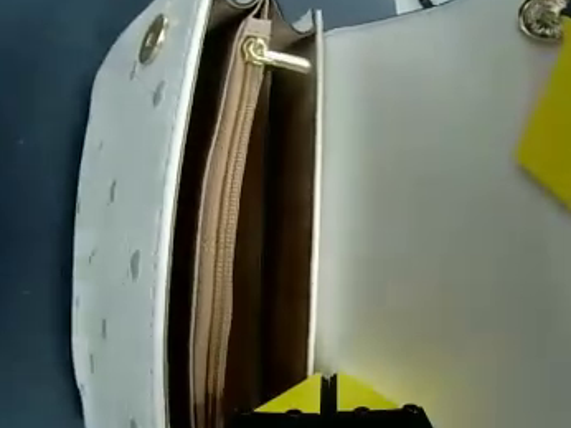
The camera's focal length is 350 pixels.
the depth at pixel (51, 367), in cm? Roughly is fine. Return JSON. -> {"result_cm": 15}
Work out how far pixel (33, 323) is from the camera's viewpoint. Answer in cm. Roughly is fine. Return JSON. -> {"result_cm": 14}
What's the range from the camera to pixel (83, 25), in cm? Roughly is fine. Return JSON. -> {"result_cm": 17}
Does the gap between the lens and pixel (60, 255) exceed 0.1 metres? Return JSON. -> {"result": true}
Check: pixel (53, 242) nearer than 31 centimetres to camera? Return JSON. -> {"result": true}
